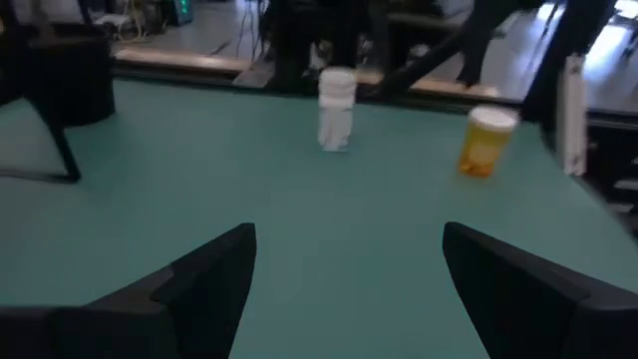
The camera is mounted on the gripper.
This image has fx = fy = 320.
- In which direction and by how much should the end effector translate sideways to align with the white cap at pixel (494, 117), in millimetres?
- 165 millimetres to the right
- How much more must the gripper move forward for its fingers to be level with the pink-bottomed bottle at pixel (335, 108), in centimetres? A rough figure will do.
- About 25 centimetres
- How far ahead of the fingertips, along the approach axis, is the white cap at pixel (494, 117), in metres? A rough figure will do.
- About 0.23 metres
